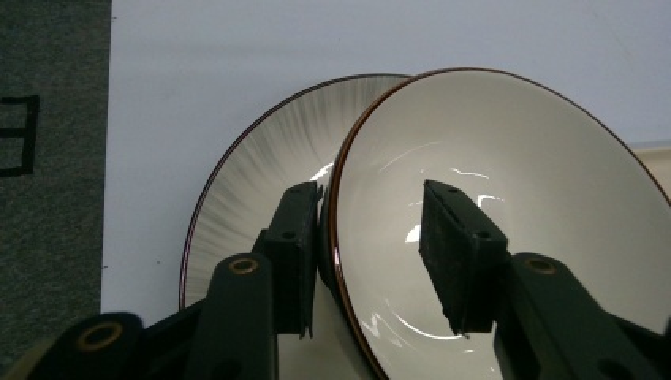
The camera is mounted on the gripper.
Find the distance between the surface at (670, 205) and the camera.
A. 4.3 inches
B. 6.2 inches
Answer: A
Find the distance between the surface at (298, 279) and the camera.
A. 4.5 inches
B. 1.7 inches
C. 7.4 inches
D. 2.8 inches
Answer: D
Find the distance between the surface at (499, 135) and the camera.
A. 2.4 inches
B. 5.1 inches
Answer: B
Find the distance between the surface at (160, 73) and the camera.
A. 1.5 inches
B. 3.1 inches
C. 12.9 inches
D. 6.3 inches
Answer: D
Find the distance between the surface at (602, 342) and the camera.
A. 1.9 inches
B. 3.9 inches
Answer: A
